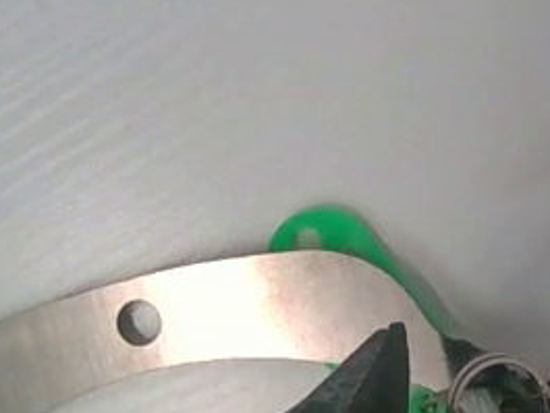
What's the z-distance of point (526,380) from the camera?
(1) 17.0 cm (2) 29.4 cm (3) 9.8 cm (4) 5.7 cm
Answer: 1
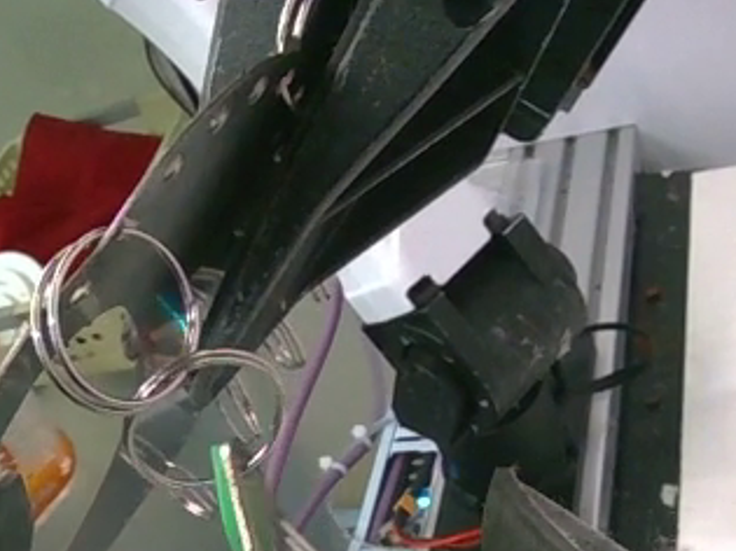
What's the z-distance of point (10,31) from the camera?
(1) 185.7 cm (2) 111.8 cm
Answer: 2
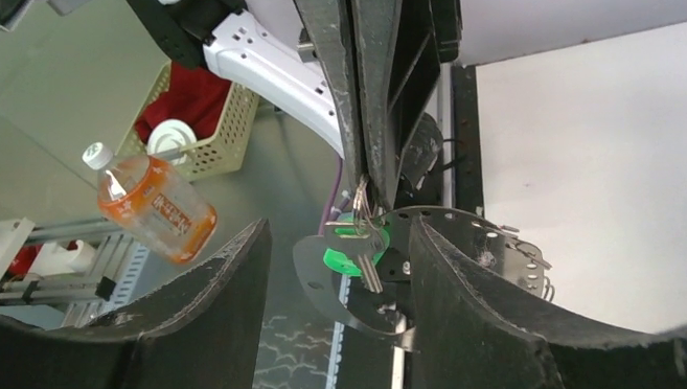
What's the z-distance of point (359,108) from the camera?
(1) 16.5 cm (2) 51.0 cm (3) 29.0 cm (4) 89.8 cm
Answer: 1
